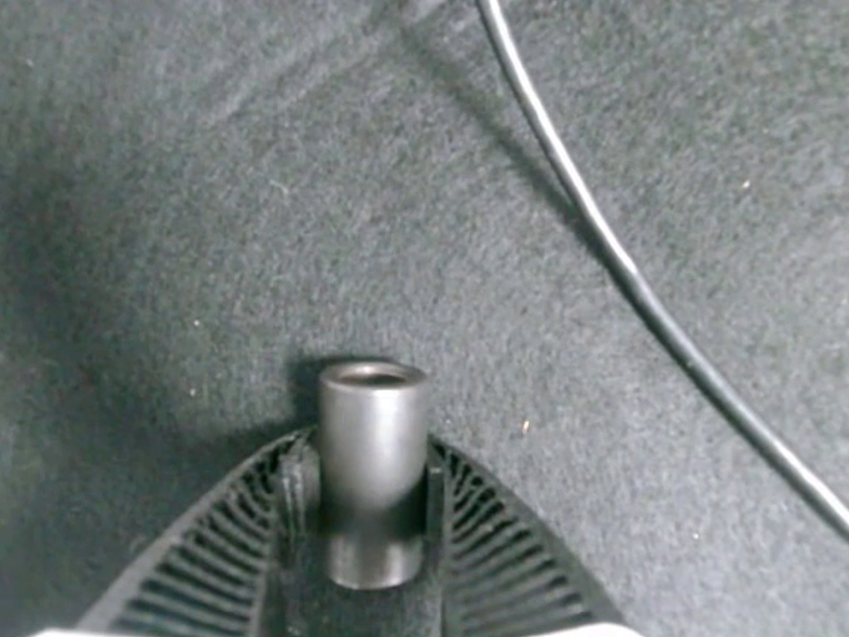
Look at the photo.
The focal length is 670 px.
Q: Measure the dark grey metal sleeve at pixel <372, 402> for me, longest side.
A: It's 3.9cm long.
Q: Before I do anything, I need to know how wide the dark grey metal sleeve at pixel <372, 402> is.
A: Roughly 1.7cm.
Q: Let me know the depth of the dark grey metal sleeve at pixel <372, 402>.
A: I'd say 11.0cm.
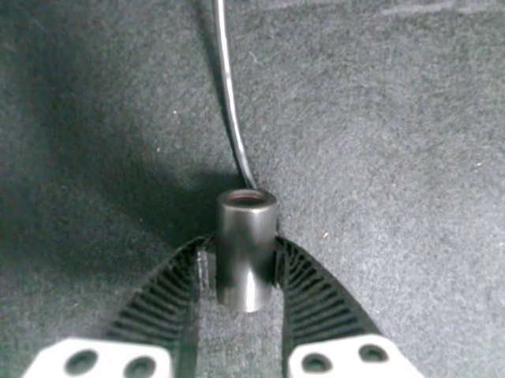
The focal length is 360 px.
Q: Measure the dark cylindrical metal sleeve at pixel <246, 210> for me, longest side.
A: It's 3.8cm long.
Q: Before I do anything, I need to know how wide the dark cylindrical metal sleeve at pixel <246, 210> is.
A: Roughly 1.7cm.
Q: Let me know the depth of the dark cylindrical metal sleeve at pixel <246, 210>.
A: I'd say 10.3cm.
